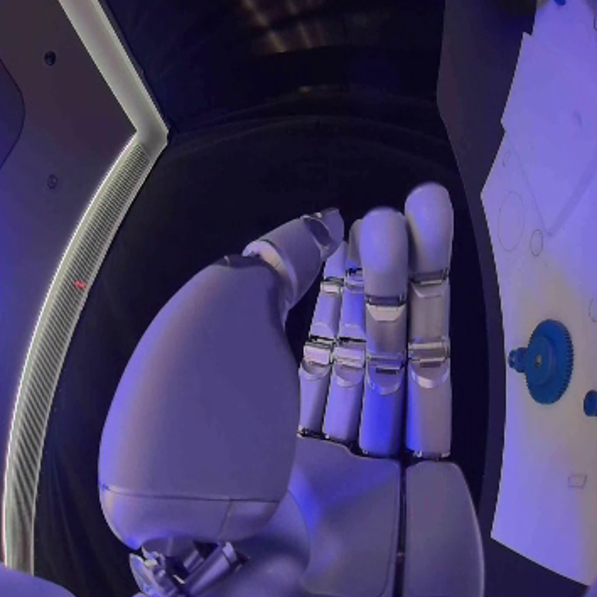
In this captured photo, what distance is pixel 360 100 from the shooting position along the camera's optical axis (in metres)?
0.81

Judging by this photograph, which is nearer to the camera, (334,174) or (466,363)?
(466,363)

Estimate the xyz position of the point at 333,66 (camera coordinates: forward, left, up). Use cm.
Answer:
(85.4, -18.1, 86.9)

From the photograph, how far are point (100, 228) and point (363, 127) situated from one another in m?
1.47

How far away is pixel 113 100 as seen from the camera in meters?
0.97

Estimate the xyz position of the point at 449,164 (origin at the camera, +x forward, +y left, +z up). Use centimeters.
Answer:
(58.3, -47.9, 33.4)

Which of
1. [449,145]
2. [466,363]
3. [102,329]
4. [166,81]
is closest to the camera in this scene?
[466,363]

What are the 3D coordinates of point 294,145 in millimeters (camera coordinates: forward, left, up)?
(807, 9, 473)

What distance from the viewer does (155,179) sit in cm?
114.7

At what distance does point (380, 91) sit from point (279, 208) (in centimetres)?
65.1

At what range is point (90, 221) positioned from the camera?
3.141ft

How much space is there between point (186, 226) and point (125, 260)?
1.417ft

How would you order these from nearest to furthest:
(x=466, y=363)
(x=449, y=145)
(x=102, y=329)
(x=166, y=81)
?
(x=466, y=363), (x=449, y=145), (x=102, y=329), (x=166, y=81)

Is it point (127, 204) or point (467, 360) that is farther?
point (127, 204)

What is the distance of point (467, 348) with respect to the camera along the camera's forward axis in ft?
1.47

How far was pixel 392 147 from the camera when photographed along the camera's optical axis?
2.191ft

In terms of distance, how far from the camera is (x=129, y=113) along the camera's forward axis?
1091 millimetres

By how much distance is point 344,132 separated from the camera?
2.479 feet

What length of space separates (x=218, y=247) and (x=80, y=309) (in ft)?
3.27

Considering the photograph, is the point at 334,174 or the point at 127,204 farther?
the point at 127,204

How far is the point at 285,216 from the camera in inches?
27.22

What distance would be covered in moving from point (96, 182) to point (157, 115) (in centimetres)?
64.6

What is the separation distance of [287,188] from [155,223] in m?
0.69
